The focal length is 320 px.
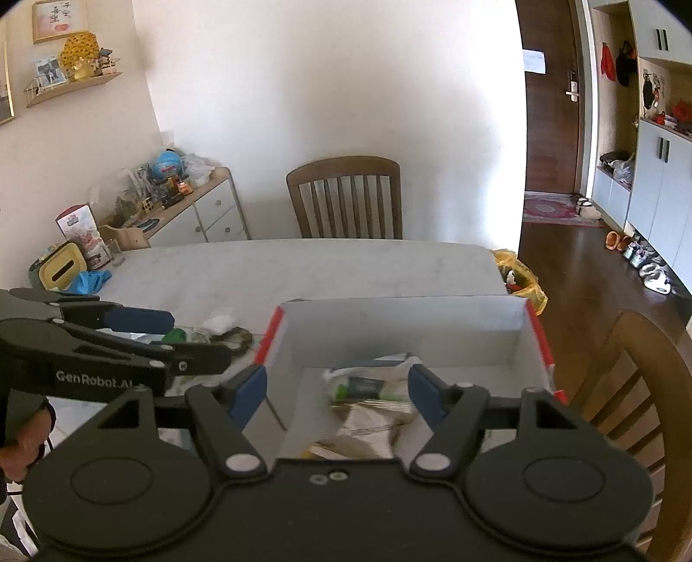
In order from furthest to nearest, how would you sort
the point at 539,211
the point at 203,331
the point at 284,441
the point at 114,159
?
1. the point at 539,211
2. the point at 114,159
3. the point at 203,331
4. the point at 284,441

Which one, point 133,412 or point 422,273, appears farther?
point 422,273

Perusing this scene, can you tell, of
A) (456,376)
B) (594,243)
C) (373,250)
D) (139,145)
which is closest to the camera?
(456,376)

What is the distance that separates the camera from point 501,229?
1242 millimetres

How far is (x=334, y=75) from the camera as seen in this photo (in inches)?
39.49

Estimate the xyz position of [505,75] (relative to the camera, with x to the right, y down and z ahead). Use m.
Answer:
(0.602, -0.796, 0.849)

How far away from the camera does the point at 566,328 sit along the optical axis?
127.8 centimetres

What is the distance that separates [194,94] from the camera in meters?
1.128

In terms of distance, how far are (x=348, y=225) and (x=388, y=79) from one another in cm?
62.6

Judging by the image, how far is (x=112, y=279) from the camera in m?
0.762

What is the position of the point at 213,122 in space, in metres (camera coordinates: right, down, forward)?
(-0.561, -0.771, 1.204)

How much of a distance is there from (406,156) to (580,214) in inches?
76.53

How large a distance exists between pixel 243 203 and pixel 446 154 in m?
0.940

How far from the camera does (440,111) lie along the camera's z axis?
1010mm

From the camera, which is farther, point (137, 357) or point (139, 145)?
point (139, 145)

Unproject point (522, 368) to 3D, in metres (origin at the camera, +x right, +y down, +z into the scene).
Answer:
(0.198, 0.079, 0.302)

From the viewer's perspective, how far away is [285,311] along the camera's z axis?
359 mm

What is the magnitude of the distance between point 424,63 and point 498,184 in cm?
55.7

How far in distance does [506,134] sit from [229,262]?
3.524 feet

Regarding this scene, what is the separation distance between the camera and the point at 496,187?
1139mm

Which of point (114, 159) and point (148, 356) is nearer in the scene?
point (148, 356)

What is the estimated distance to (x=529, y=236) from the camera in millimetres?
1947

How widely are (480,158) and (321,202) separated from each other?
67.2cm
